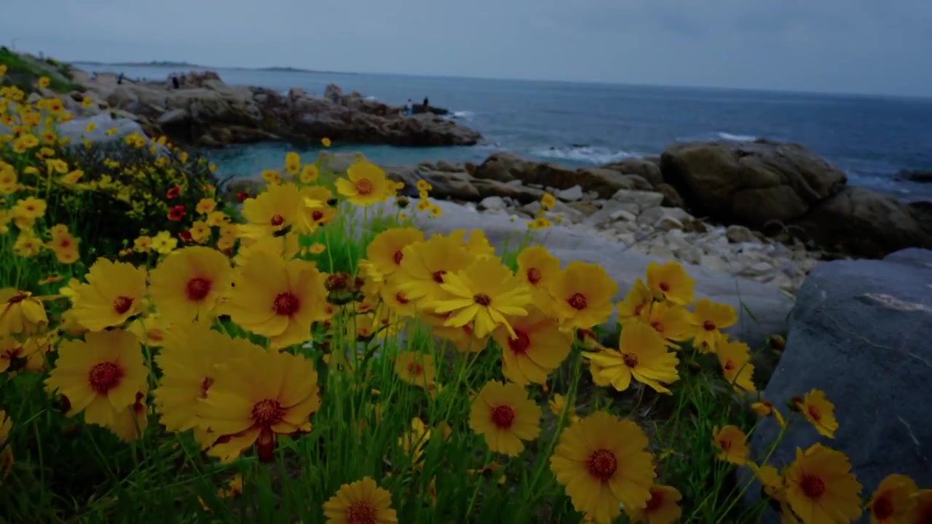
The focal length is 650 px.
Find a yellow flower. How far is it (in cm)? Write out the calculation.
Location: (258, 403)
Opposite edges: (202, 442), (313, 365)
Apparent span = √((313 - 202)² + (442 - 365)²) = 135 px
Actual span ≈ 5.7 cm
Distance = focal length × actual span / apparent span = 650 × 5.7 / 135 = 27.4 cm
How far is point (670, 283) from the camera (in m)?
0.310
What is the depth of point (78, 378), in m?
0.286
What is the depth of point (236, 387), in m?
0.275
